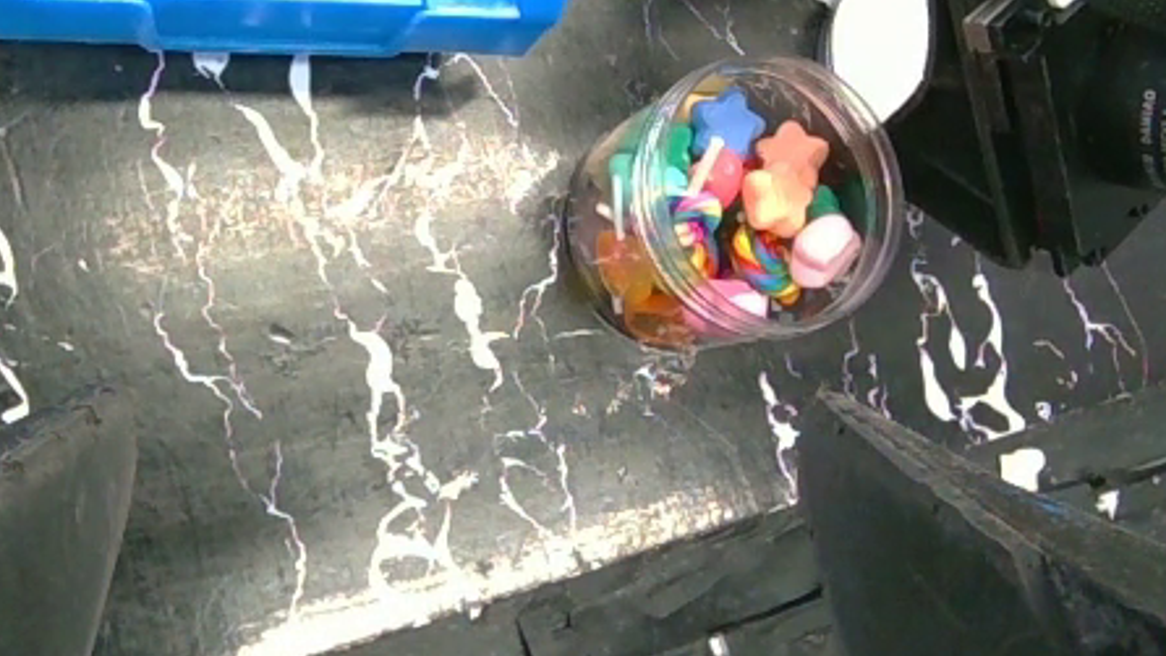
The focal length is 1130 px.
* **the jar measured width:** 0.101m
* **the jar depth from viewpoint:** 0.325m
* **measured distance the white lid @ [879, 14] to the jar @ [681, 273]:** 0.158m
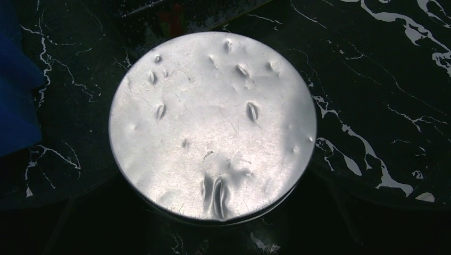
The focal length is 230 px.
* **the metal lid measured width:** 0.078m
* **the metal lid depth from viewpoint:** 0.089m
